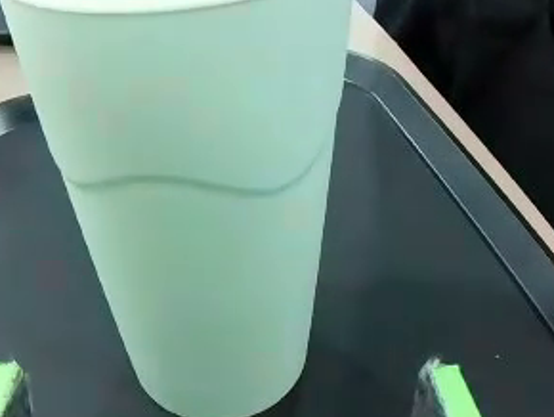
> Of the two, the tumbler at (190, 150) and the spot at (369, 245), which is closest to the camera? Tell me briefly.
The tumbler at (190, 150), by the look of it.
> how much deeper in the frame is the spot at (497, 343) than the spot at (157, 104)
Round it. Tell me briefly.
The spot at (497, 343) sits 5 inches further back.
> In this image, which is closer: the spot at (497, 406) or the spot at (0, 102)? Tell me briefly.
Pretty sure it's the spot at (497, 406).
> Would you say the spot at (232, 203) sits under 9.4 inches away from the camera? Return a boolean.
true
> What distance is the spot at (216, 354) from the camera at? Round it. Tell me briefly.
I'd say 8 inches.
